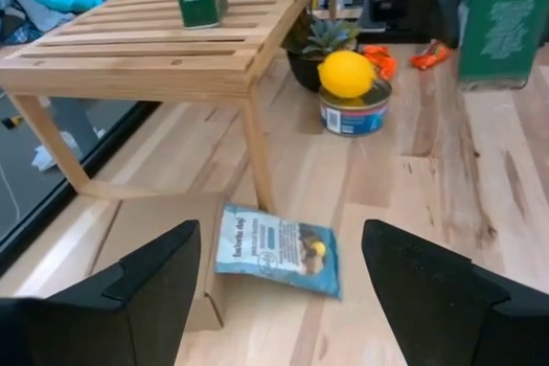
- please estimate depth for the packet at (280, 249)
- about 10.6 inches
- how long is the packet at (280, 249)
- about 4.0 inches
